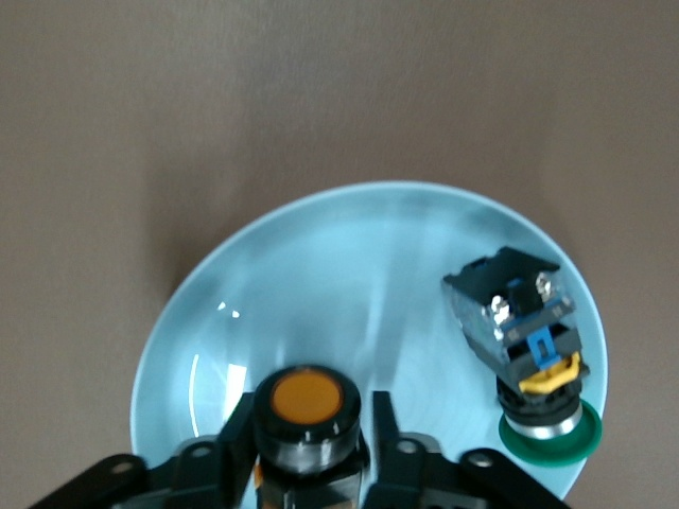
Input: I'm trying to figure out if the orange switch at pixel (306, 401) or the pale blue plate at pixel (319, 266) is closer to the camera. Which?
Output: the orange switch
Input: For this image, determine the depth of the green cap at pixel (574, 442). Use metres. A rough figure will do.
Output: 0.15 metres
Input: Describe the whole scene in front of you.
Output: A glossy light blue plate rests on a plain brownish surface. A push-button switch with a green rim lies on the right side of the plate, with a dark body and blue and yellow parts. At the bottom of the view, the black gripper fingers are on either side of another push-button switch with an orange top.
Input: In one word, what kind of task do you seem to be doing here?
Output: Sorting
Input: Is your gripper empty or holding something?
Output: Holding something
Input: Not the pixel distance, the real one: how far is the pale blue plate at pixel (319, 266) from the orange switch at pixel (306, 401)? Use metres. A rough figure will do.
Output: 0.05 metres
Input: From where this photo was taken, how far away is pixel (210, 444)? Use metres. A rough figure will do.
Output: 0.12 metres
